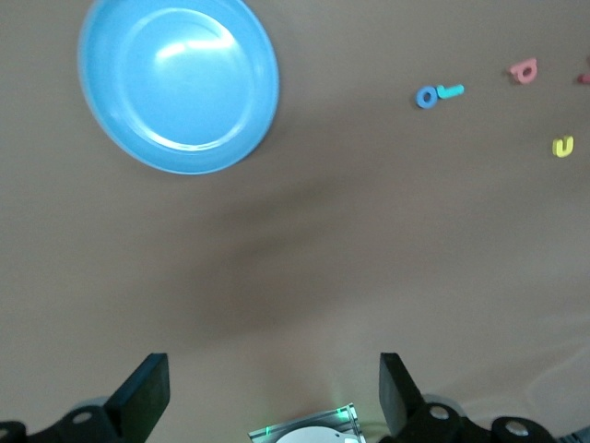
> Check whether the distance from the camera to the point at [359, 246] exceeds 730 millimeters. Reply YES or NO.
NO
> Are the camera and the point at [204, 245] less than 1000 millimeters apart? Reply YES or NO.
YES
> depth of the point at [23, 125]
Report lengths in mm. Answer in a sentence.
The camera is 389 millimeters from the point at [23, 125].
> How far is the point at [136, 233] from where the picture was taken (mm)? Tell me briefly.
454 millimeters.
> How far back from the lens is the point at [263, 51] (mm)? Tell me briefly.
Around 370 millimeters.
> Estimate the real-world distance between the point at [359, 246] and the point at [238, 254]. Report lengths in mm. Tell me briefly.
Around 168 millimeters.
